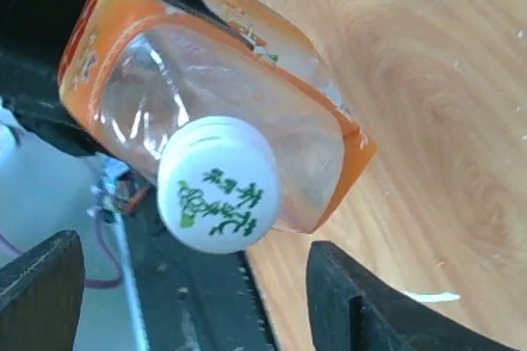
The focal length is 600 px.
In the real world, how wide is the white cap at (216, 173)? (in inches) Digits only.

1.1

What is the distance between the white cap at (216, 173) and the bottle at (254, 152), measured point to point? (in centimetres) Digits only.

1.0

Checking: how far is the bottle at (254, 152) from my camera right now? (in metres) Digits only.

0.140

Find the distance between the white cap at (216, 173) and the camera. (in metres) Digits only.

0.140

